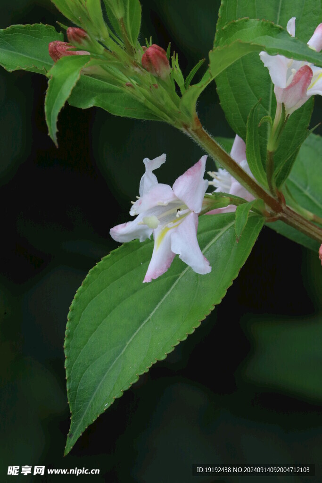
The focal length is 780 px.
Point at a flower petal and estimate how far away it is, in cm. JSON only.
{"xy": [189, 245], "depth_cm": 19.3}
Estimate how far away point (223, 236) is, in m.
0.22
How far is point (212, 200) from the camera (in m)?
0.20
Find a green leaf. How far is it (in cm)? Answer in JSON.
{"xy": [154, 316], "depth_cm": 21.5}
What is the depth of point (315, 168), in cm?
28.1
